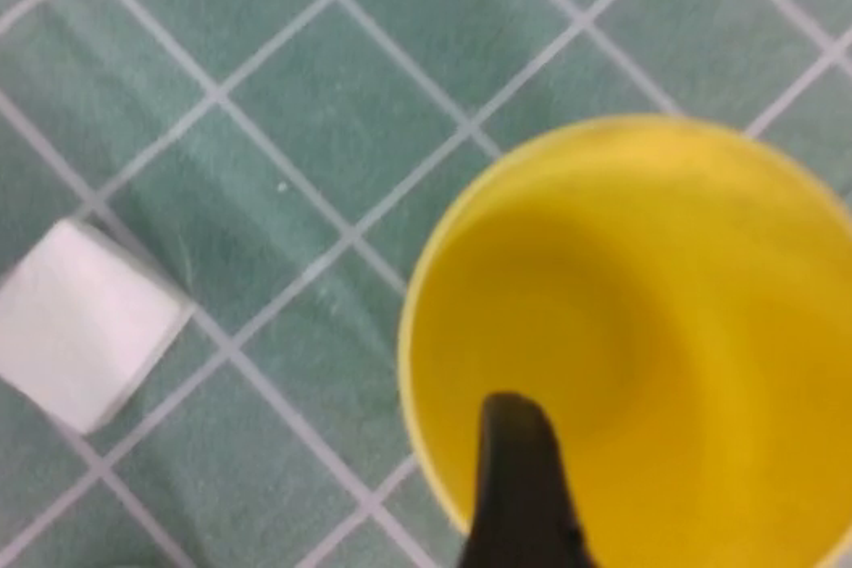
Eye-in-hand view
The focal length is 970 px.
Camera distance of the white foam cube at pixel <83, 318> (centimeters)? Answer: 22.7 cm.
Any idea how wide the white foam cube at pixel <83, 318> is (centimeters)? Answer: 3.9 cm.
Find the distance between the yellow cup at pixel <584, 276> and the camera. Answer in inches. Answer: 9.9 in.
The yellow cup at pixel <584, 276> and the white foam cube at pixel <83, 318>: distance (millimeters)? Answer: 126 mm.
